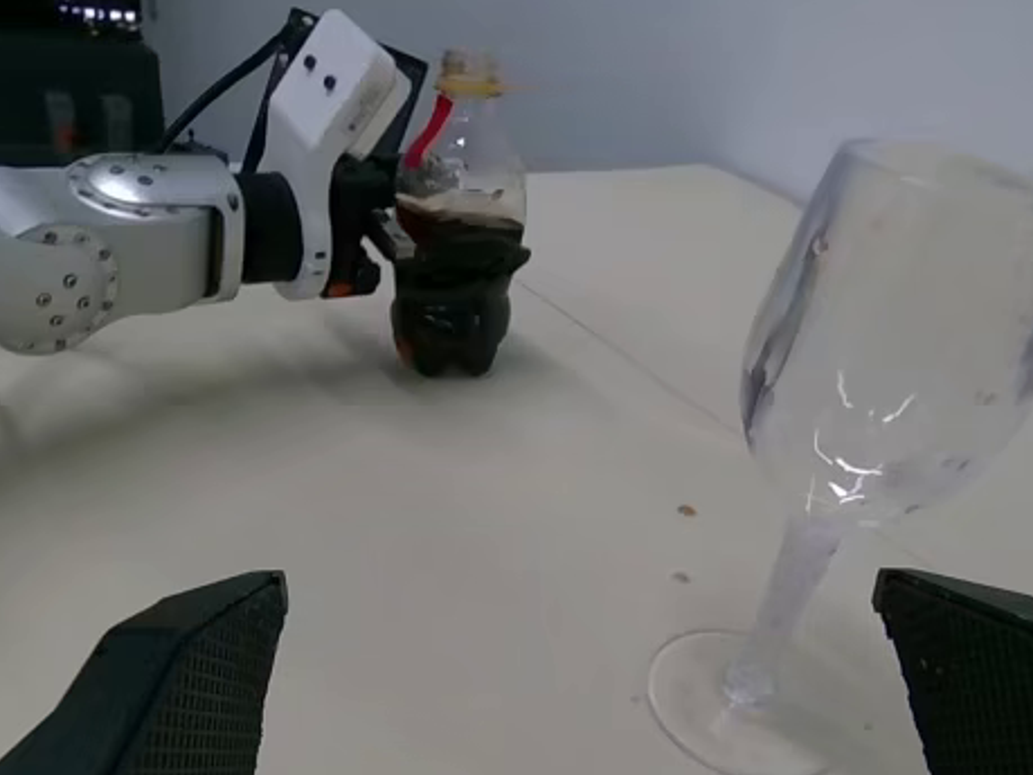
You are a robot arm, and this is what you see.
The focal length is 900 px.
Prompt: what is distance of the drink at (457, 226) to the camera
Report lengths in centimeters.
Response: Somewhere near 41.0 centimeters.

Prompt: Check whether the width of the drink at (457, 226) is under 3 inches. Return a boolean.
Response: True

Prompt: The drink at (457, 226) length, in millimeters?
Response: Roughly 148 millimeters.

